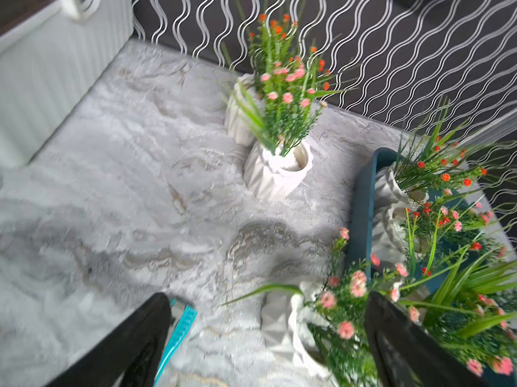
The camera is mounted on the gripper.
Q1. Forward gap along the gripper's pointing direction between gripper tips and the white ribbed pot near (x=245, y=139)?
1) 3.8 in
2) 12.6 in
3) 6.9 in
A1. 2)

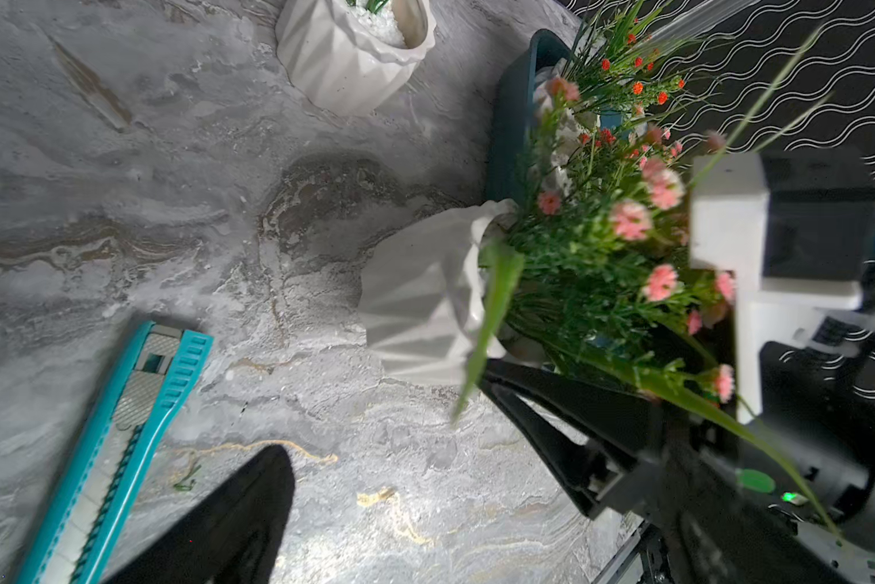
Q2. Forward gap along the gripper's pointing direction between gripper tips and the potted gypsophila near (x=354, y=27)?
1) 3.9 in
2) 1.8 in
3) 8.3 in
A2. 3)

